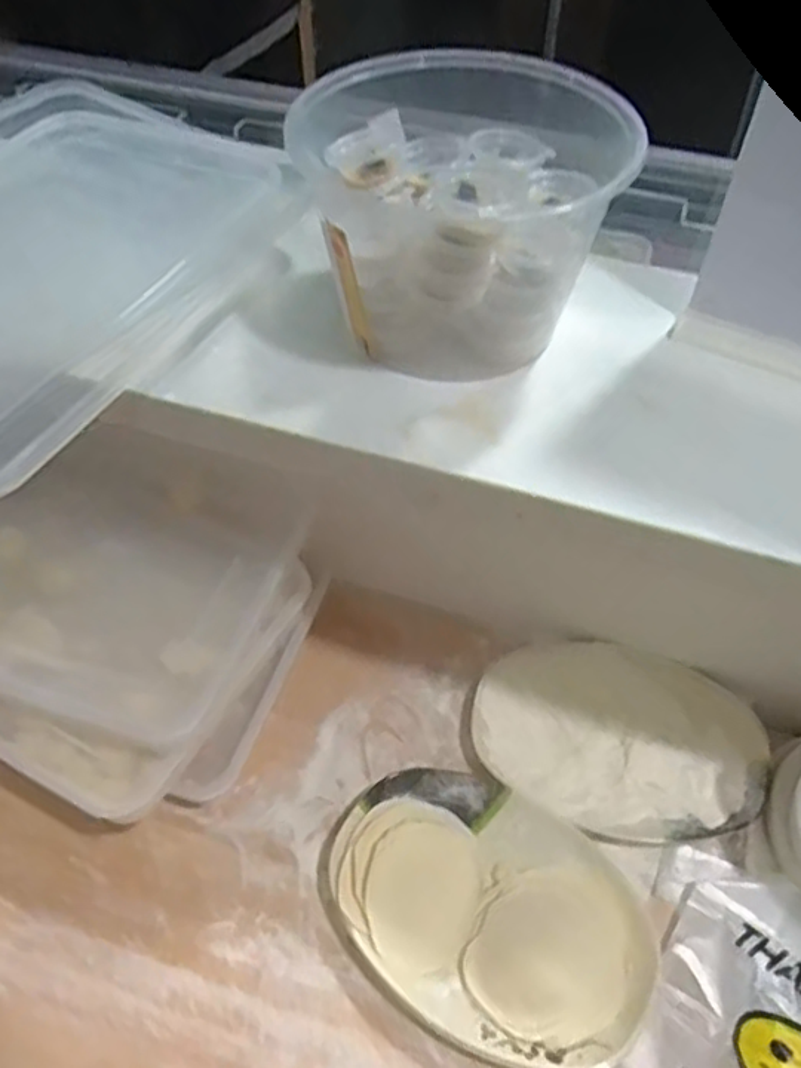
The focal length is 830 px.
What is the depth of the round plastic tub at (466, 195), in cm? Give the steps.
Edge pixels: (284, 146), (647, 146)
Actual span ≈ 19.2 cm
Span in the image = 647 - 284 = 363 px
Distance = focal length · actual span / span in the image = 830 · 19.2 / 363 = 43.9 cm
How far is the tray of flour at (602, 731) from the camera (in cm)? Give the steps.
Edge pixels: (471, 705), (766, 787)
Actual span ≈ 21.3 cm
Span in the image = √((766 - 471)² + (787 - 705)²) = 306 px
Distance = focal length · actual span / span in the image = 830 · 21.3 / 306 = 57.8 cm
